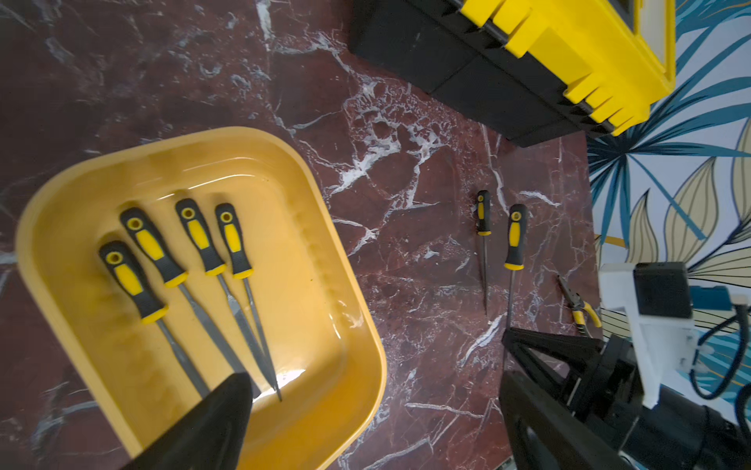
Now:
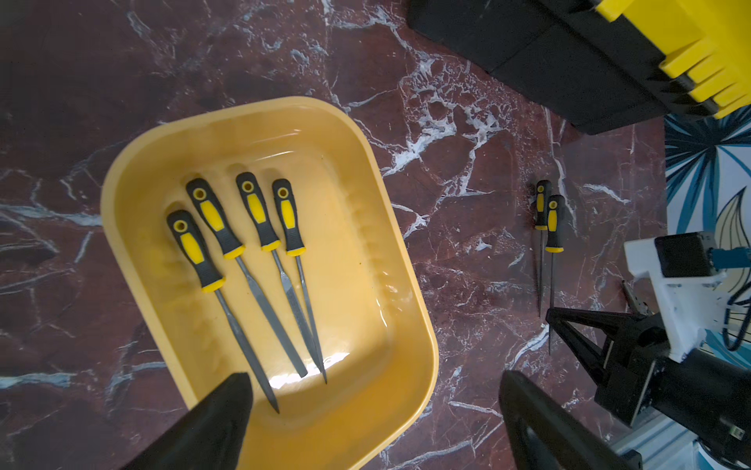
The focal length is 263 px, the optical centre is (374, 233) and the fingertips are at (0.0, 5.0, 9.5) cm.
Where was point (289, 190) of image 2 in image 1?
[233, 214]
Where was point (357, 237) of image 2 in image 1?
[307, 254]
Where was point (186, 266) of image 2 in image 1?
[122, 298]
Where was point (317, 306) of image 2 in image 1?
[268, 326]
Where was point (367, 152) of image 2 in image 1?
[307, 176]
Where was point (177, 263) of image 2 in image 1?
[111, 295]
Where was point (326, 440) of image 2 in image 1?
[281, 457]
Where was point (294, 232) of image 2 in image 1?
[240, 255]
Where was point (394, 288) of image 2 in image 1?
[343, 302]
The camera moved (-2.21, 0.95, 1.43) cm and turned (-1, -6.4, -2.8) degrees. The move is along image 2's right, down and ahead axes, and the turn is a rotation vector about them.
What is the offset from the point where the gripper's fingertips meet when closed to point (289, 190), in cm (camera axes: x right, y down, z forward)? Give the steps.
Same point in image 1: (233, 214)
Lens distortion: small
With the camera's turn undone = (233, 214) rotated by (1, 6.4, 2.8) degrees = (270, 205)
Shift in x = 270 − 289 = -19 px
Pixels from centre = 270 − 374 = -104 px
Depth = (focal length × move right − pixels from centre × move ahead) ÷ shift = (263 × (-2.21) − (-104) × 1.43) ÷ (-19) = (-581.23 − (-148.72)) ÷ (-19) = -432.51 ÷ (-19) = 22.8 cm
Right of the camera ≈ -7.3 cm
Down from the camera ≈ -3.5 cm
Offset = (right, down, depth) − fingertips = (-7.3, -3.5, 22.8) − (0.0, 5.0, 9.5) = (-7.3, -8.5, 13.3) cm
Is that point where the fingertips would close? no
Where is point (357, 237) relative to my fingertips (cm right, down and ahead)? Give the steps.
Same point in image 1: (307, 254)
Lens distortion: small
With the camera's turn undone = (307, 254) rotated by (1, 6.4, 2.8) degrees = (337, 246)
Shift in x = 337 − 357 = -20 px
Pixels from centre = 337 − 374 = -37 px
Depth = (focal length × move right − pixels from centre × move ahead) ÷ shift = (263 × (-2.21) − (-37) × 1.43) ÷ (-20) = (-581.23 − (-52.91)) ÷ (-20) = -528.32 ÷ (-20) = 26.4 cm
Right of the camera = (x − centre x) × depth ÷ focal length = (357 − 374) × 26.4 ÷ 263 = -1.7 cm
Down from the camera = (y − centre y) × depth ÷ focal length = (237 − 233) × 26.4 ÷ 263 = 0.4 cm
Offset = (right, down, depth) − fingertips = (-1.7, 0.4, 26.4) − (0.0, 5.0, 9.5) = (-1.7, -4.6, 16.9) cm
Is that point where the fingertips would close? no
